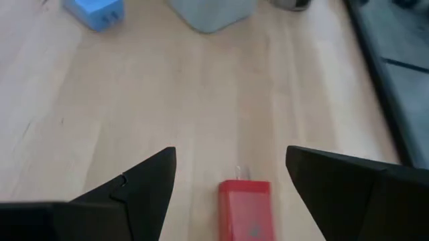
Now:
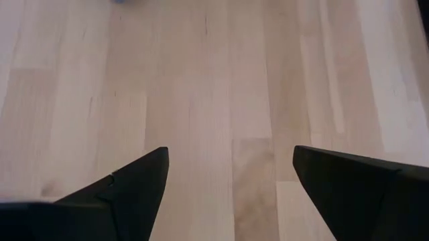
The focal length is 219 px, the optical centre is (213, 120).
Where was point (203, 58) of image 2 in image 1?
[172, 98]
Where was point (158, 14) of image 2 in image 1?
[132, 49]
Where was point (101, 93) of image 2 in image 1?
[44, 118]
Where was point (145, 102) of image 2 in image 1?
[97, 135]
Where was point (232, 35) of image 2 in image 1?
[205, 80]
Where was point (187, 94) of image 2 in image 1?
[148, 132]
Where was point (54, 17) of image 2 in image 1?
[13, 31]
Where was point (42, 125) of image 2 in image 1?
out of view
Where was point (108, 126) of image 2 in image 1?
[41, 157]
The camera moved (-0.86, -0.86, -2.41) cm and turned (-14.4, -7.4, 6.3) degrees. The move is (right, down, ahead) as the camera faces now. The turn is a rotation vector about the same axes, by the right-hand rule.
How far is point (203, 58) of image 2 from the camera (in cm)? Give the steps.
In image 1: (172, 98)
Lens distortion: small
Without the rotation = (172, 98) rotated by (14.4, 7.4, -6.3) degrees = (194, 44)
Parallax in y = 44 − 58 = -14 px
Pixels from centre = 44 − 120 = -76 px
Depth = (focal length × move down − pixels from centre × move ahead) / parallax = (219 × (-0.86) − (-76) × (-2.41)) / (-14) = (-188.34 − 183.16) / (-14) = -371.5 / (-14) = 26.5 cm
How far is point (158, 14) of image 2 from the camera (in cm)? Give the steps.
In image 1: (132, 49)
Lens distortion: small
Without the rotation = (132, 49) rotated by (14.4, 7.4, -6.3) degrees = (145, -5)
Parallax in y = -5 − 14 = -19 px
Pixels from centre = -5 − 120 = -125 px
Depth = (focal length × move down − pixels from centre × move ahead) / parallax = (219 × (-0.86) − (-125) × (-2.41)) / (-19) = (-188.34 − 301.25) / (-19) = -489.59 / (-19) = 25.8 cm
